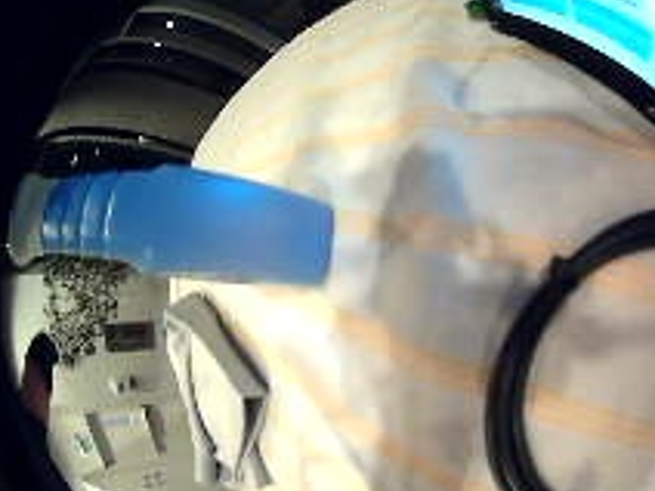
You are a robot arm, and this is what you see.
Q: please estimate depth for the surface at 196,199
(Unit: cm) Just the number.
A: 10.7
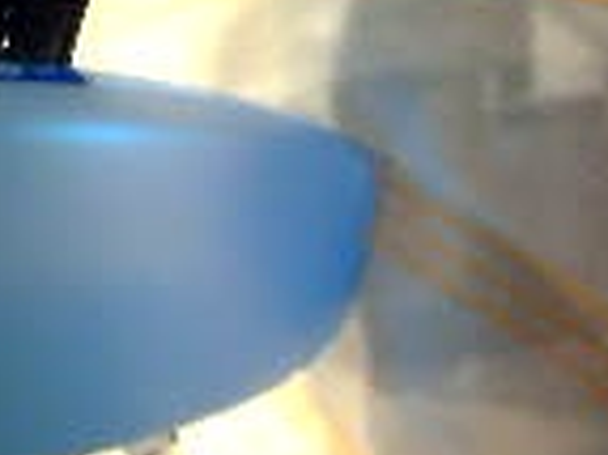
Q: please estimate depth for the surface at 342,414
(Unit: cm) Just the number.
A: 9.3
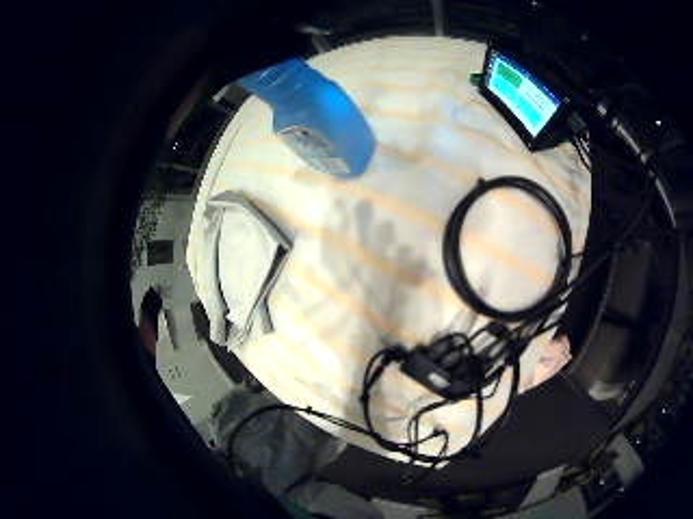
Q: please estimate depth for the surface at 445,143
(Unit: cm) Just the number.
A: 17.9
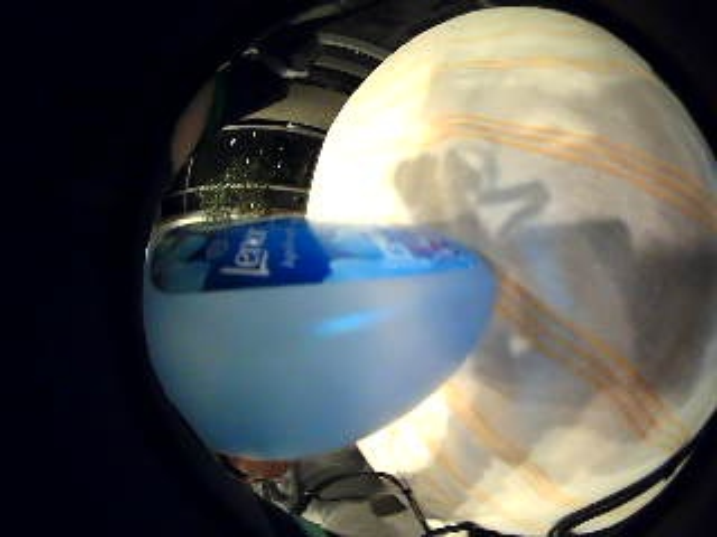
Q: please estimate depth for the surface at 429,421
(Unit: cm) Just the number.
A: 10.3
